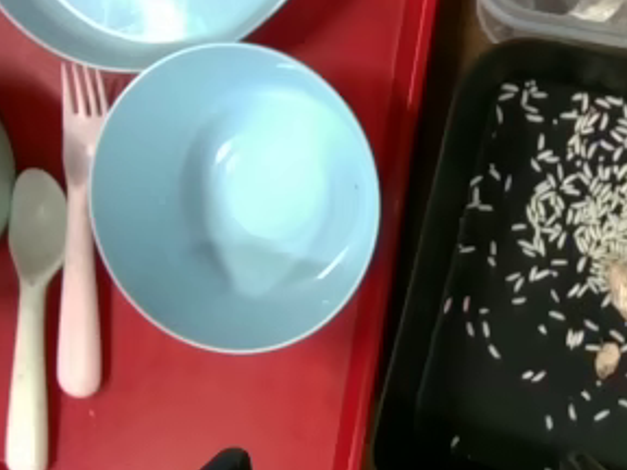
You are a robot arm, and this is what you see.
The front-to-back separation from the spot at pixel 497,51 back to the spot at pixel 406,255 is 5.6 cm.
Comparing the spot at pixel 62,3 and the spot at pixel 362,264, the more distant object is the spot at pixel 62,3.
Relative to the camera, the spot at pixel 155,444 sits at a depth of 35.7 cm.
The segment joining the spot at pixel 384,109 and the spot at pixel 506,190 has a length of 6.2 cm.
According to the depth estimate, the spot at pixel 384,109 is 29.8 cm from the camera.
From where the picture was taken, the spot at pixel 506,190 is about 28.5 cm away.
